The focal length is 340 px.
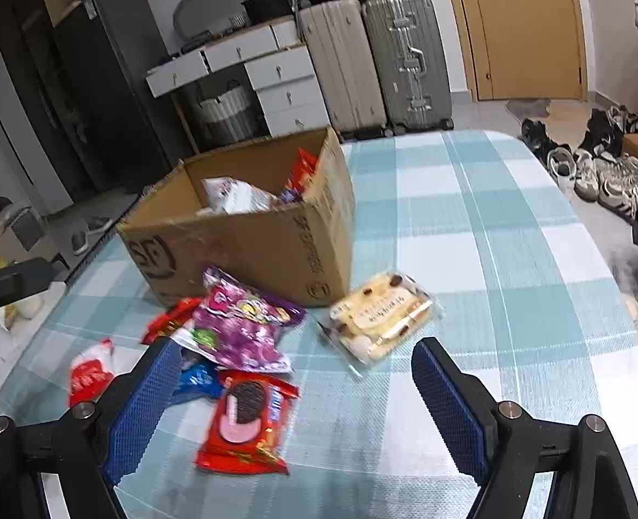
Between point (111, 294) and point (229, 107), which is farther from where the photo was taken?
point (229, 107)

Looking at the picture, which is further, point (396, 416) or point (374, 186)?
point (374, 186)

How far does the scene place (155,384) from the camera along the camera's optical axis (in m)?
0.086

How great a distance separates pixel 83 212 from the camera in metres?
2.388

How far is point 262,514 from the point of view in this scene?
0.586 feet

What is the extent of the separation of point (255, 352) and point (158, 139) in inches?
91.30

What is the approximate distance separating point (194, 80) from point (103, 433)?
2241 mm

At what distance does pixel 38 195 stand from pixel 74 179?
681 mm

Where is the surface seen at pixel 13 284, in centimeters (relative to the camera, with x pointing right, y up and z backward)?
(-13.9, -1.2, -10.5)

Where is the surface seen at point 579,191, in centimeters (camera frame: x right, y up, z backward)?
(107.4, 27.0, -103.9)

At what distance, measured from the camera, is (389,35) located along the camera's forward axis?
57.59 inches

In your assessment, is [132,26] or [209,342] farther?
[132,26]

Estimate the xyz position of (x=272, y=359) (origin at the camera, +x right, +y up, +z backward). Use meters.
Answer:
(-0.036, -0.080, -0.257)

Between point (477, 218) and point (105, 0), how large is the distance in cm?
255.8

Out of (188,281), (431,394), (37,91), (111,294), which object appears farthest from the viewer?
(37,91)

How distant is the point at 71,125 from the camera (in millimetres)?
2109

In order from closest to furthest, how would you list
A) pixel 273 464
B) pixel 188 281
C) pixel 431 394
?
pixel 431 394 < pixel 273 464 < pixel 188 281

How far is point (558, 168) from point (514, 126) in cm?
83.9

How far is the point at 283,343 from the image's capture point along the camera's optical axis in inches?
11.55

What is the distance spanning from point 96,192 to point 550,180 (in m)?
3.316

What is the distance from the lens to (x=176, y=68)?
5.648ft

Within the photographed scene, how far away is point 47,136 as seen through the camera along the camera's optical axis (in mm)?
2186

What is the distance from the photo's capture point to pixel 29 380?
0.322 meters
